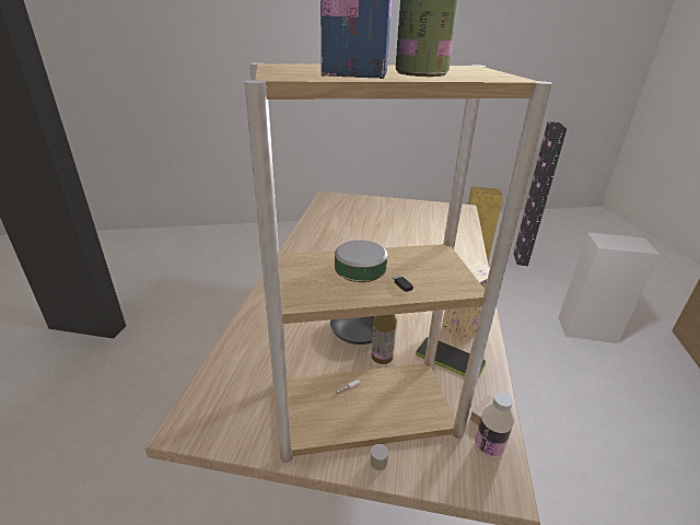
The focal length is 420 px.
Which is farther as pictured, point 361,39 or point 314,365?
point 314,365

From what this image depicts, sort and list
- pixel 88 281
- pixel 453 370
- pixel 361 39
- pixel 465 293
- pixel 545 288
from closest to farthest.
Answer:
pixel 361 39 < pixel 465 293 < pixel 453 370 < pixel 88 281 < pixel 545 288

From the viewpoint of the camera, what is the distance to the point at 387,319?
2.928ft

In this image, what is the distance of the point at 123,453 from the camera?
162.1 centimetres

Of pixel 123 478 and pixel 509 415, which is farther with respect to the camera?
pixel 123 478

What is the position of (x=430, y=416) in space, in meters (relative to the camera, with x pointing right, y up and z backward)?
(0.155, -0.296, -0.809)

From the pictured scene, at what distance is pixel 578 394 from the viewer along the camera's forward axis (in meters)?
1.935

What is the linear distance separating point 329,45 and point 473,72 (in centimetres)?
20.1

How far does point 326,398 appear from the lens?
840 mm

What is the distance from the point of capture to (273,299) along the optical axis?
21.94 inches

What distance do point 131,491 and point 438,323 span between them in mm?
1338

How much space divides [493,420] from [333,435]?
0.284m

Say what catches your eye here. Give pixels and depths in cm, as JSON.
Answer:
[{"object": "bottle", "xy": [494, 428], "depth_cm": 70.8}, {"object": "cylinder", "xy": [378, 456], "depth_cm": 71.9}, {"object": "can", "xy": [360, 260], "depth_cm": 64.8}]

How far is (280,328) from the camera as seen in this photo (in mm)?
587

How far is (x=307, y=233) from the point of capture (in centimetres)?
150.0

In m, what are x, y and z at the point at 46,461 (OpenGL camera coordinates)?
(-1.145, -0.749, -1.586)

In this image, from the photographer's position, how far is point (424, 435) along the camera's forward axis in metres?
0.783

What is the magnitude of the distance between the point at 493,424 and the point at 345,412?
27.3 centimetres
